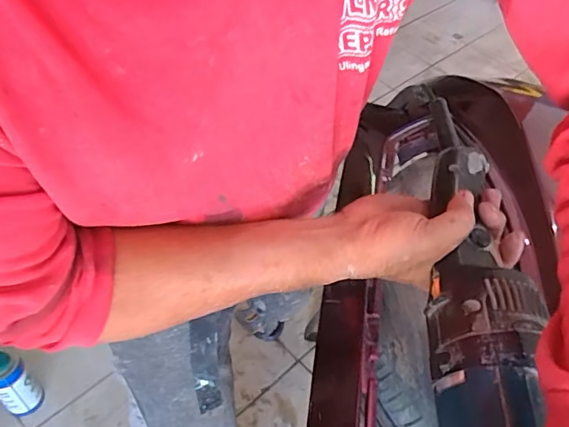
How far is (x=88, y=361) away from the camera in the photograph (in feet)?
4.436

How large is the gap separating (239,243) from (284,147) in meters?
0.081

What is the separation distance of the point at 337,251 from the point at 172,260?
126mm

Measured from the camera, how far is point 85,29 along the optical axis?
227 millimetres

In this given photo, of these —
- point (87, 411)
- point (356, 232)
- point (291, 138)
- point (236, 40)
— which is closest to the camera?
point (236, 40)

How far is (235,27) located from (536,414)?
0.279m

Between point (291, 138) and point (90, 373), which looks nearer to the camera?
point (291, 138)

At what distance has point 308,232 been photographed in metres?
0.418

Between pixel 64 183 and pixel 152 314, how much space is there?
0.128 meters

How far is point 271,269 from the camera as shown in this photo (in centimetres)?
39.7

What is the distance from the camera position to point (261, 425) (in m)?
1.264

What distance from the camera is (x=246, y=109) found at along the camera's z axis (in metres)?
0.316

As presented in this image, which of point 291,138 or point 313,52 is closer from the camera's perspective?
point 313,52

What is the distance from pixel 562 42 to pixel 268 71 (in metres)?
0.155

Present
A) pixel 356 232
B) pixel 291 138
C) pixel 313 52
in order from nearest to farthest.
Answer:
1. pixel 313 52
2. pixel 291 138
3. pixel 356 232

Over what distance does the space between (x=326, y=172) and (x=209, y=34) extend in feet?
0.717

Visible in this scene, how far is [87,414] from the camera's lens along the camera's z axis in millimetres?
1246

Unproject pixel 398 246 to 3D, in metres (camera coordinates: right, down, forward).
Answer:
(0.086, 0.025, 0.394)

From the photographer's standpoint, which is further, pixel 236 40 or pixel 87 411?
pixel 87 411

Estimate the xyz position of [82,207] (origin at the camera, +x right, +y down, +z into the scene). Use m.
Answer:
(-0.125, -0.003, 0.325)

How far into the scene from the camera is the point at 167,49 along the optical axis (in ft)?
0.797

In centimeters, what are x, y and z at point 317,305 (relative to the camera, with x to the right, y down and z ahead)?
(9.4, 26.0, 147.0)

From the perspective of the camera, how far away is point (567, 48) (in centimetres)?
26.9
